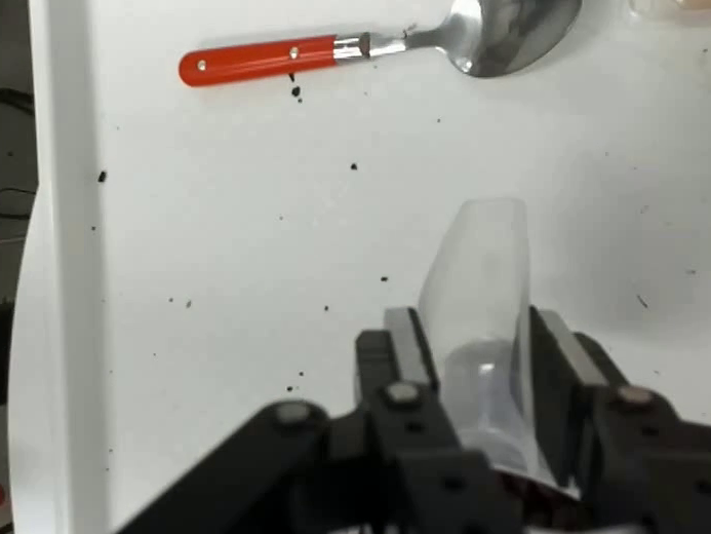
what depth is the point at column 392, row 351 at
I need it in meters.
Roughly 0.154 meters.

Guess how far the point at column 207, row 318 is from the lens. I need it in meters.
0.386 meters, roughly.

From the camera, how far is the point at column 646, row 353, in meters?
I'd estimate 0.305 meters.

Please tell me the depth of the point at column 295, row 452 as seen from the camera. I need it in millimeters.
About 111 millimeters from the camera.

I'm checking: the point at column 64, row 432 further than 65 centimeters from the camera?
No

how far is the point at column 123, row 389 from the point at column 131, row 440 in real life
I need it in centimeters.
I get 2.9 centimeters.

